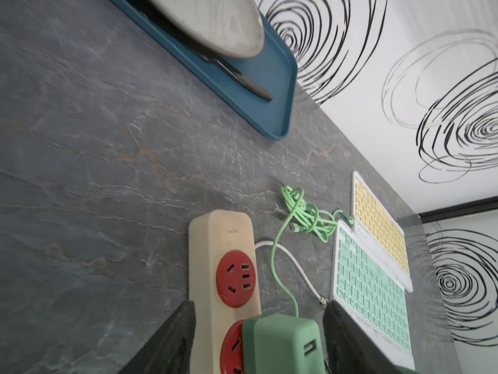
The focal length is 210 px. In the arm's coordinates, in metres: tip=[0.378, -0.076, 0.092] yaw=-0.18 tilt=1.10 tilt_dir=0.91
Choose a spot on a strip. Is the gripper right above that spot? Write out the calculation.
Strip: pixel (219, 233)
Going straight down, the gripper lands at: (203, 304)
Offset right in the image ~ 0.007 m
Offset up in the image ~ 0.044 m
Image right, in the arm's axes = (cos(yaw), sin(yaw)) = (cos(-0.18), sin(-0.18)) = (0.984, -0.179)
Image up, in the arm's axes = (-sin(yaw), cos(yaw)) = (0.179, 0.984)
Move = offset right * image right + offset up * image up = 0.007 * (0.984, -0.179) + 0.044 * (0.179, 0.984) = (0.015, 0.042) m
Goal = tip + move = (0.378, -0.076) + (0.015, 0.042) = (0.393, -0.034) m
Distance to move = sqrt(0.015**2 + 0.042**2) = 0.045 m
Lined up (within 0.02 m)? 0.045 >= 0.02, so no
